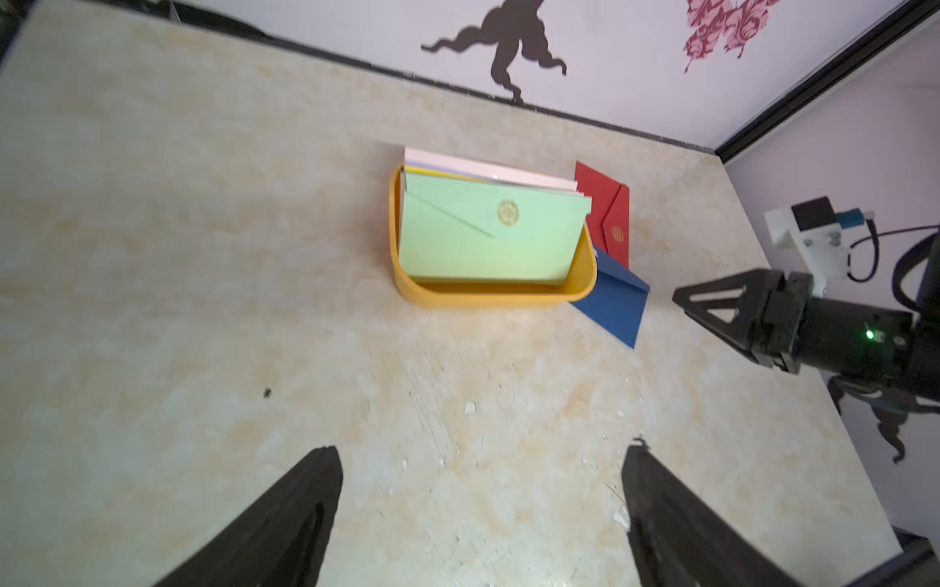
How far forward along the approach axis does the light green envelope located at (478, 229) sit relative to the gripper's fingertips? 11.1 inches
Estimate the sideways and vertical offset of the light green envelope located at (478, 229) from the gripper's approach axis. 0.2 inches to the right, then 1.0 inches down
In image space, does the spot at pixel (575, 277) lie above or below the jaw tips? above
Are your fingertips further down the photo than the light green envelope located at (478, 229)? yes
